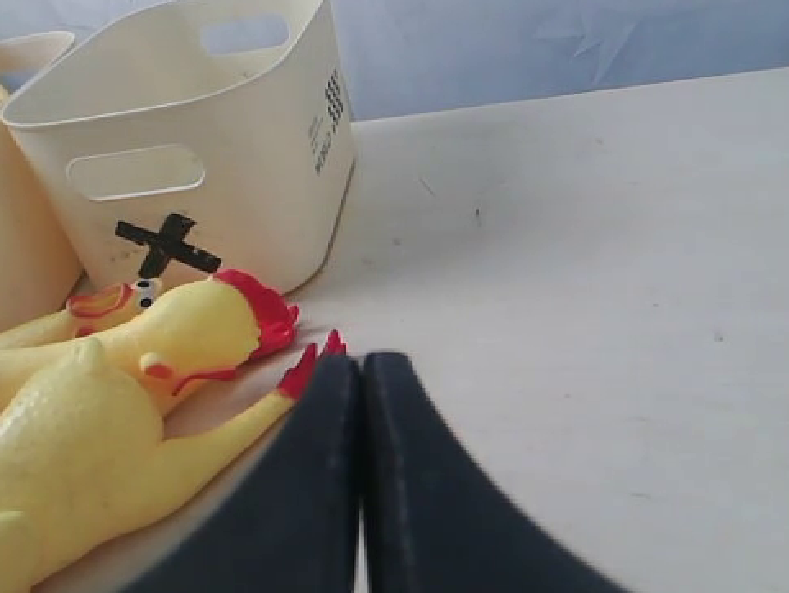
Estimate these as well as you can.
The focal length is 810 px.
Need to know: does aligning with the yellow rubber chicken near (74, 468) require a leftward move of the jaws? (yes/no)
yes
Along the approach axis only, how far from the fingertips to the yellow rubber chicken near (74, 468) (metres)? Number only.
0.18
